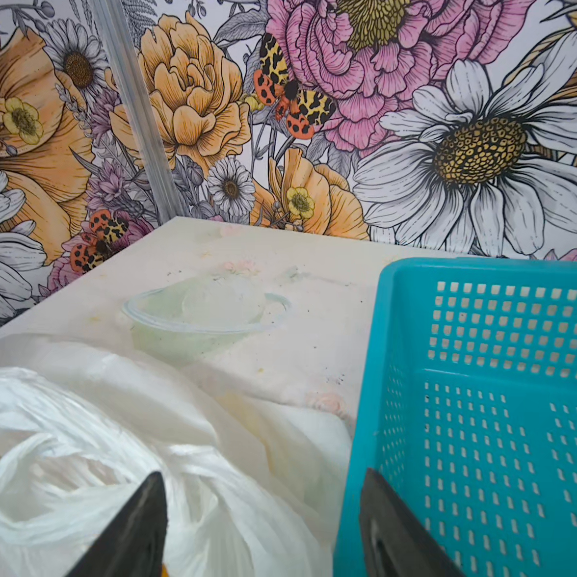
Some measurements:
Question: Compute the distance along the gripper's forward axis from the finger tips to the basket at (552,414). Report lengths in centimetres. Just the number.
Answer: 14.7

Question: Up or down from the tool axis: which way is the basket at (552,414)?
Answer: down

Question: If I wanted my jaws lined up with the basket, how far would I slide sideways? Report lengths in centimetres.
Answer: 25.0 right

